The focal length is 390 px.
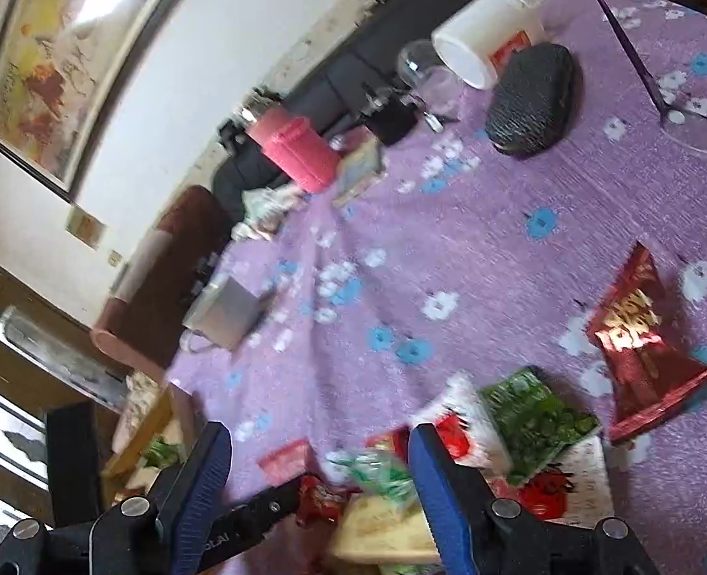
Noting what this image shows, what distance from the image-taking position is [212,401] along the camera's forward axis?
1.417 feet

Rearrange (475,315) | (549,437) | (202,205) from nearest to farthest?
(549,437)
(475,315)
(202,205)

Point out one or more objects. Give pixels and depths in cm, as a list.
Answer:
- dark red bag (642, 346): 11.5 cm
- green pack (533, 416): 14.0 cm

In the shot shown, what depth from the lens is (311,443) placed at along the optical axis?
257 millimetres

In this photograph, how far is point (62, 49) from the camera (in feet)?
4.417

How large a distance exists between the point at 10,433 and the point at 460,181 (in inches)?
134.69

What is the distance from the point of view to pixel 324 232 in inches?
18.44

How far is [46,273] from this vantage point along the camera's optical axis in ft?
8.442

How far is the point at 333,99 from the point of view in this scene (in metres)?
1.381

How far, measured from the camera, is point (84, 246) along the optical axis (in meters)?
2.368

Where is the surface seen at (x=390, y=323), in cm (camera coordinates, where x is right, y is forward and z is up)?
(2.7, 27.9, -2.6)

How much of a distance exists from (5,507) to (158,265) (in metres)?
2.407

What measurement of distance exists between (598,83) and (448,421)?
297 mm

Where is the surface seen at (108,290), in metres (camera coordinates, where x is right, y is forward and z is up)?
(-1.959, 2.706, 0.018)

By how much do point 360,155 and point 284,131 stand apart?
0.116 m

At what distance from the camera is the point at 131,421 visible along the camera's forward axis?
7.155ft

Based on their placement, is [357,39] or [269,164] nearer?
[357,39]

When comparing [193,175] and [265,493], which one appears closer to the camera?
[265,493]
